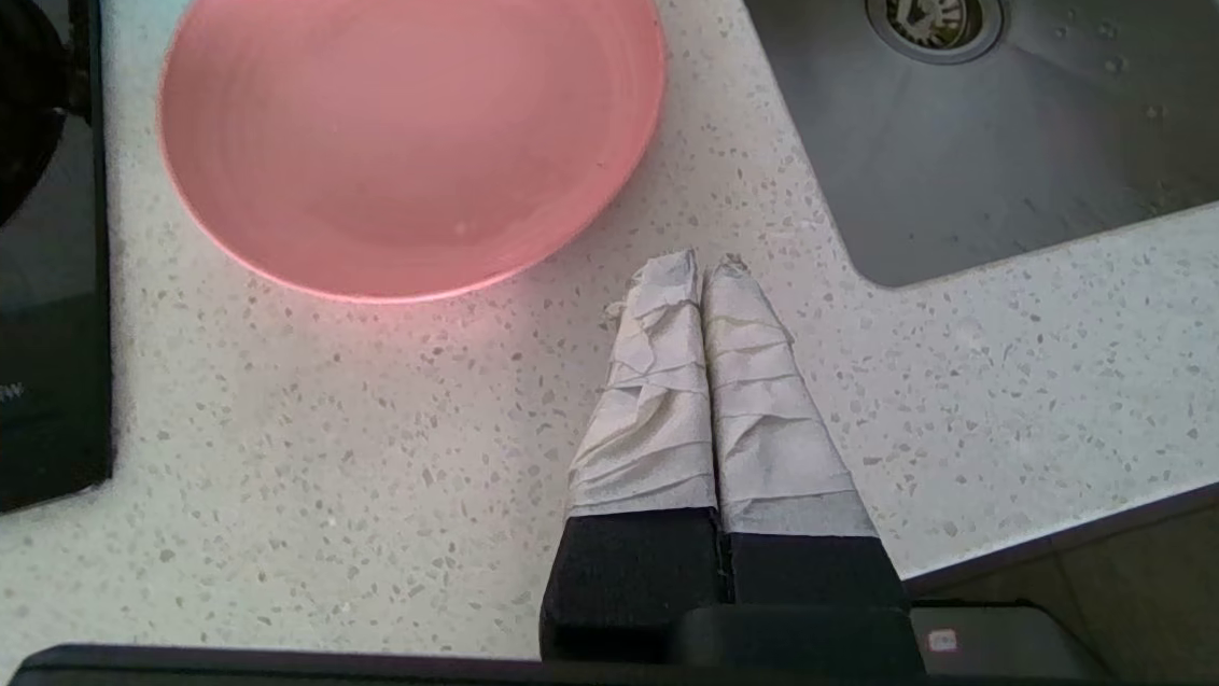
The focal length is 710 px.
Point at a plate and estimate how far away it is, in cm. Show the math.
Location: (407, 100)
Edges: (159, 106), (660, 106)
Size in pixels = 660 - 159 = 501 px
Actual size: about 18.9 cm
Distance = focal length * actual size / size in pixels = 710 * 18.9 / 501 = 26.8 cm
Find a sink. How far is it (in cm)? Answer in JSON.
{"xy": [1020, 126], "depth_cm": 55.2}
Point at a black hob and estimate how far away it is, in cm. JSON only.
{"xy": [9, 266], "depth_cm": 26.7}
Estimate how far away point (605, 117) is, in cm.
27.8
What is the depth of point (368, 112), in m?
0.291
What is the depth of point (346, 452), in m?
0.248
